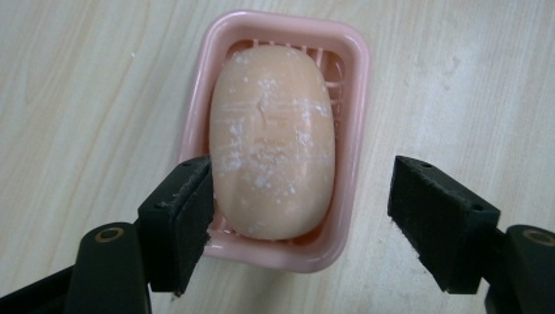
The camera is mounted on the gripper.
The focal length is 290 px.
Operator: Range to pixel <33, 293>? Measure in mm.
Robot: 58 mm
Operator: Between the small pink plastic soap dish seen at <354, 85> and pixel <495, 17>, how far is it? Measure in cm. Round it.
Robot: 11 cm
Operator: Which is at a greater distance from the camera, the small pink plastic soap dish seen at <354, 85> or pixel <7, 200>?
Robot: Pixel <7, 200>
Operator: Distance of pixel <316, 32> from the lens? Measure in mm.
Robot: 145 mm
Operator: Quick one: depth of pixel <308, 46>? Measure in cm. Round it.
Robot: 15 cm
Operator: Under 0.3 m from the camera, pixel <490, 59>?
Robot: Yes
